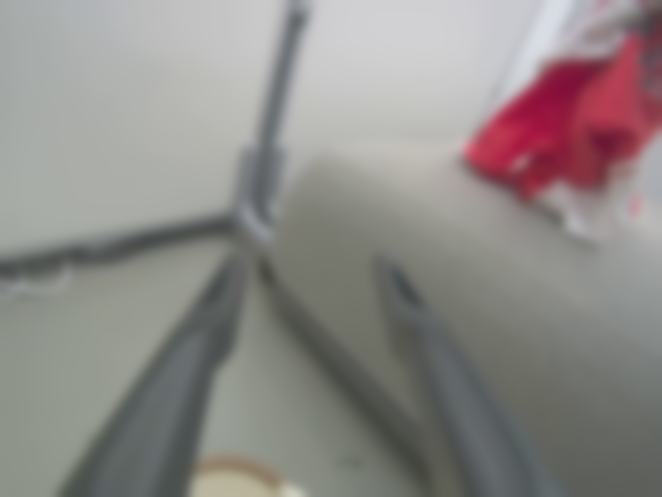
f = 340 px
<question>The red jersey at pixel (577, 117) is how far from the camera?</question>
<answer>Roughly 368 mm.</answer>
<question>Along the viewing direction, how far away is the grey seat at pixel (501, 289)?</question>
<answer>Roughly 324 mm.</answer>
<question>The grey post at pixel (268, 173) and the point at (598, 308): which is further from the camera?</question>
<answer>The grey post at pixel (268, 173).</answer>
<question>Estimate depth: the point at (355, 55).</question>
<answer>Roughly 738 mm.</answer>
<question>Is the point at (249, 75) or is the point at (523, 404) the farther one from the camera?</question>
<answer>The point at (249, 75).</answer>
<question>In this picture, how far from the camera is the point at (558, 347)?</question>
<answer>Roughly 294 mm.</answer>
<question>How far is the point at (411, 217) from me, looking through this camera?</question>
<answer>Roughly 385 mm.</answer>
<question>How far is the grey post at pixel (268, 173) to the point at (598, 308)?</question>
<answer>Roughly 636 mm.</answer>
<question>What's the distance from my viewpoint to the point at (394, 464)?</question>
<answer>Roughly 476 mm.</answer>
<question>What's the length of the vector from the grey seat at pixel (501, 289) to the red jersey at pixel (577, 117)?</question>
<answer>Roughly 221 mm.</answer>
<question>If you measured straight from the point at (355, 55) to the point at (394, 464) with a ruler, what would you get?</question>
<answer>Roughly 782 mm.</answer>
